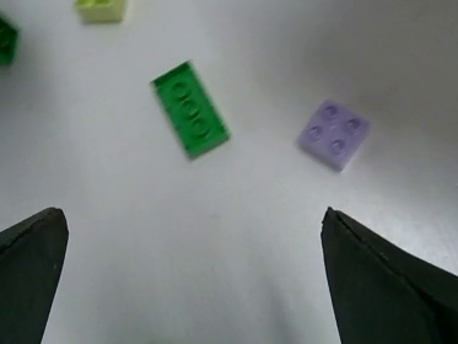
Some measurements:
Measure the width of the light purple brick at pixel 332,135 from the image. Use metres. Roughly is fine.
0.03
Measure the width of the small green brick at pixel 201,129 from the image. Use metres. Roughly is fine.
0.03
Please determine how far apart the light purple brick at pixel 332,135 and the small green brick at pixel 201,129 are. Use metres. Roughly is fine.
0.09
